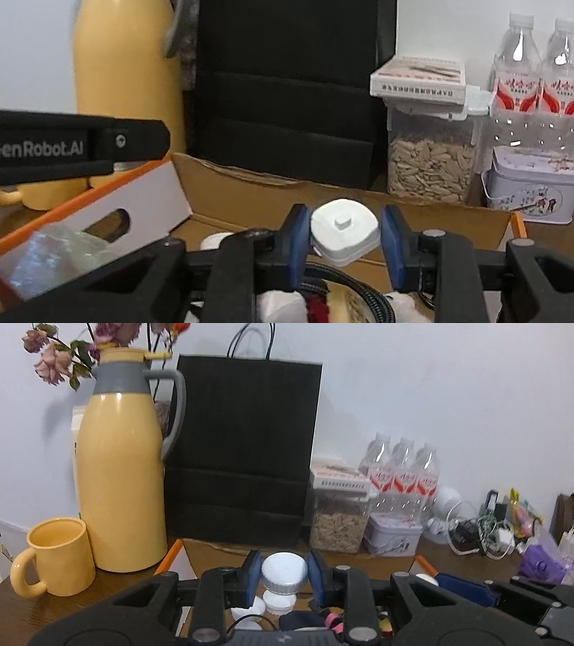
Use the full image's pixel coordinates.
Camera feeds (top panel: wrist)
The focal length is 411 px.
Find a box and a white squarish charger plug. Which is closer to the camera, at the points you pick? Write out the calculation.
Box: pixel (86, 211), depth ≈ 27.5 cm
White squarish charger plug: pixel (345, 231), depth ≈ 12.9 cm
Compare the depths: 12.9 < 27.5
Answer: white squarish charger plug
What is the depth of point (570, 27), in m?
0.46
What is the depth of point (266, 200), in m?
0.36
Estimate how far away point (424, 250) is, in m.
0.10
